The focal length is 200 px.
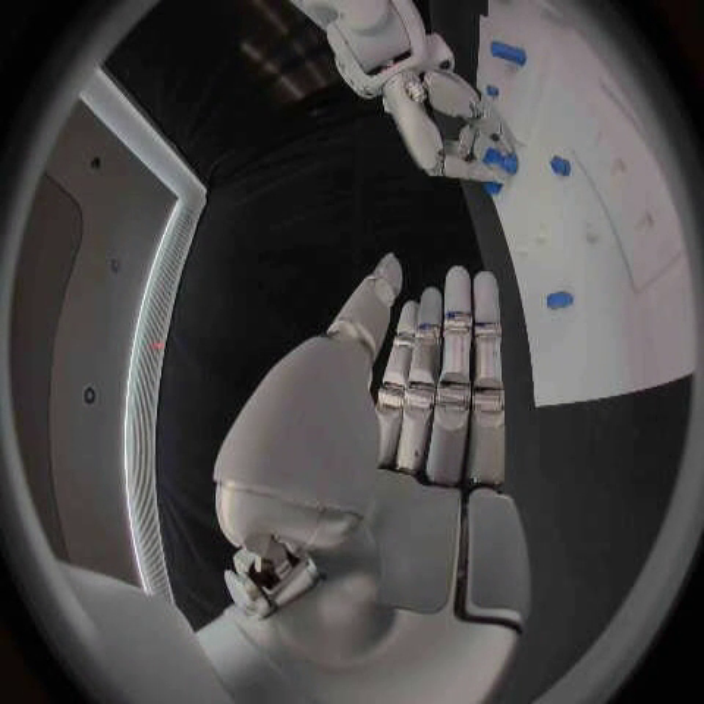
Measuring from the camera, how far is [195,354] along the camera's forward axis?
974 millimetres

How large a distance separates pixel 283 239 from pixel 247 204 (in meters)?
0.485

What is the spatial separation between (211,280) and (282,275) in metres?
0.583

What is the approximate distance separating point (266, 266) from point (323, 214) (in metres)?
0.354

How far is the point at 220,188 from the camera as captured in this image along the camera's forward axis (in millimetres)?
1226

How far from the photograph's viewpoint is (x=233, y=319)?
92.8 cm

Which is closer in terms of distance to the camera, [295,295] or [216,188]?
[295,295]

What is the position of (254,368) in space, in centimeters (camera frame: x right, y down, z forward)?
(-45.7, 6.3, 84.4)

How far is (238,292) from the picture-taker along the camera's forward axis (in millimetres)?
950

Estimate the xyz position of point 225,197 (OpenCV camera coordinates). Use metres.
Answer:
(-1.000, -0.957, 1.170)

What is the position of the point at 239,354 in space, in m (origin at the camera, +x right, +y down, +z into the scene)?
(-0.561, 0.010, 0.882)

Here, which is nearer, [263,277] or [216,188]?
[263,277]

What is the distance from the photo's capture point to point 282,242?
3.012 feet

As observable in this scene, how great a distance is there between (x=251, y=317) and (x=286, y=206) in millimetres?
523

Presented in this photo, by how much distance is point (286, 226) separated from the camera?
92.5cm

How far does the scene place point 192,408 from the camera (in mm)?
917

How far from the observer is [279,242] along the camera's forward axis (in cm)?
92.3

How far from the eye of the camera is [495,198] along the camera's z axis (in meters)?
0.210

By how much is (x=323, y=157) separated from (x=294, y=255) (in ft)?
1.663

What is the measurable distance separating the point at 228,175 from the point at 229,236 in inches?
23.96

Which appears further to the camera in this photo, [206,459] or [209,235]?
[209,235]
